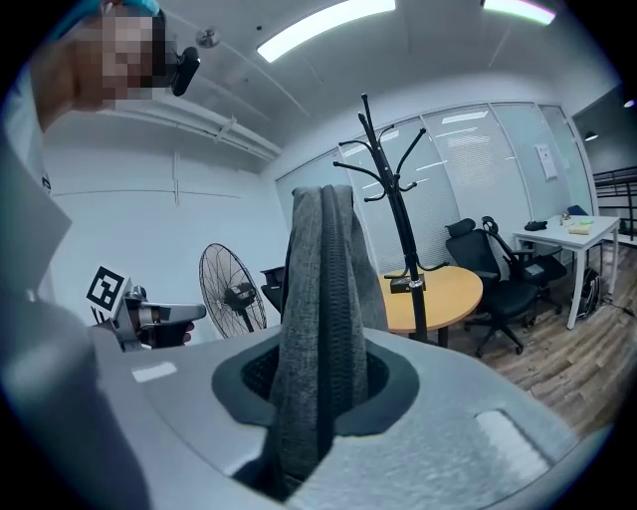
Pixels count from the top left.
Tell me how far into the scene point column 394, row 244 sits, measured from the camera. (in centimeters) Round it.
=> It's about 162 cm away.
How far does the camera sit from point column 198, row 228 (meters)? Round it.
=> Somewhere near 1.28 m.
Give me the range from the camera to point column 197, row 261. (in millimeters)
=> 1214 mm from the camera.
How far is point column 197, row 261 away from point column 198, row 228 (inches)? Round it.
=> They're about 13 in apart.
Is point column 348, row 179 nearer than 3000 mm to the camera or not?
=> yep
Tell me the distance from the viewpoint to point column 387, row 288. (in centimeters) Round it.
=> Roughly 111 cm from the viewpoint.
